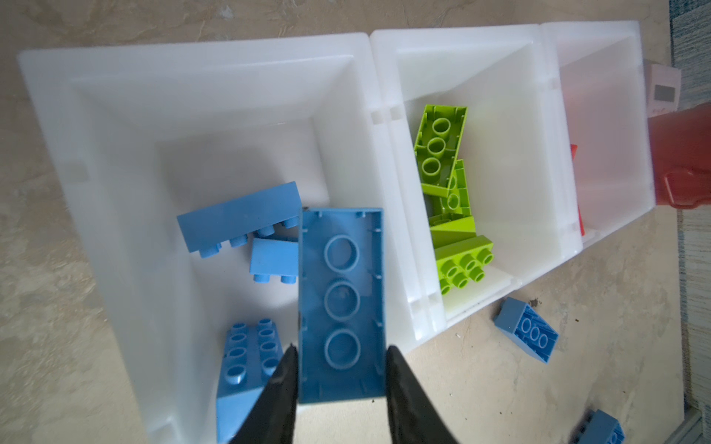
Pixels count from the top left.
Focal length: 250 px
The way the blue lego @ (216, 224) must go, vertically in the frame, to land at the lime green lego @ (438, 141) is up.
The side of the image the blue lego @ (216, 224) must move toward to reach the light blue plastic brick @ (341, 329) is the right.
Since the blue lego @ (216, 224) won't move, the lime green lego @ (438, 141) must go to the left in the image to meet it.
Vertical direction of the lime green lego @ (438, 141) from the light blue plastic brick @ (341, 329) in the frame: up
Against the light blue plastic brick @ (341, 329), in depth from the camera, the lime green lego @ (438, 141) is farther.
